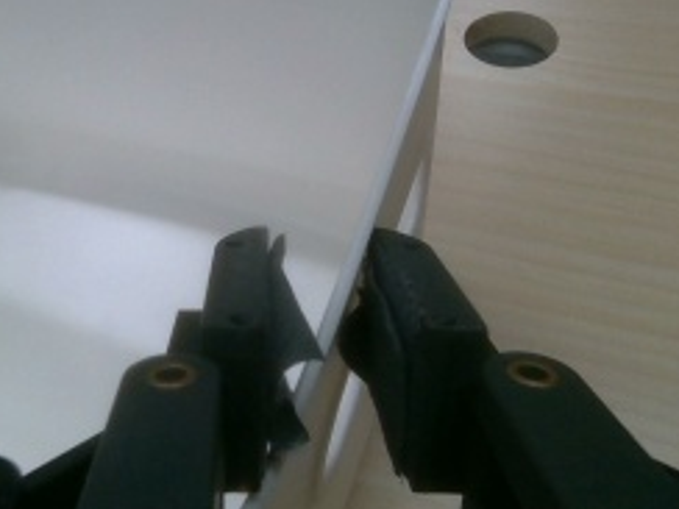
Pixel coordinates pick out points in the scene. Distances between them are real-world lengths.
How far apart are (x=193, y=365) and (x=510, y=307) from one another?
208 millimetres

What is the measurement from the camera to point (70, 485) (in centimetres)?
6.1

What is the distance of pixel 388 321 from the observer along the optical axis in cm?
8.1

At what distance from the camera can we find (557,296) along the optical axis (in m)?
0.259

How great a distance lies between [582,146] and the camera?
0.988ft

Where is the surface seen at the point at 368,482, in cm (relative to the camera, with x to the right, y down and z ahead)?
(1.0, 8.2, 22.2)

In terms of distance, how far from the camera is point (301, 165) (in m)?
0.240

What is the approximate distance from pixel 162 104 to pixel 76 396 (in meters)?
0.123

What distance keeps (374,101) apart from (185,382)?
0.510 ft

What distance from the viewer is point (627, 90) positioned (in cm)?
31.9

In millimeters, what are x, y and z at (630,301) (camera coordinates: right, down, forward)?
(114, 19, 257)

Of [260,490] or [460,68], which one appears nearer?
[260,490]

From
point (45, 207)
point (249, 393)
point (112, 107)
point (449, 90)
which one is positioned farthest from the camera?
point (449, 90)

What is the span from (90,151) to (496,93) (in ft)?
0.677

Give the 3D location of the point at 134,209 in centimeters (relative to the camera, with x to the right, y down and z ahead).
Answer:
(-9.7, -2.1, 27.5)

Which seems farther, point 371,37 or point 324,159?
point 324,159

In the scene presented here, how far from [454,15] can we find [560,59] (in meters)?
0.067

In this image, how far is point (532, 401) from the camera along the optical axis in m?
0.066

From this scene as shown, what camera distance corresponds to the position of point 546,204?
11.20 inches

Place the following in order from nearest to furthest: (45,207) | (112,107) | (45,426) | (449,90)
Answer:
(45,426), (112,107), (45,207), (449,90)

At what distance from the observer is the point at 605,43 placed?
1.112 feet
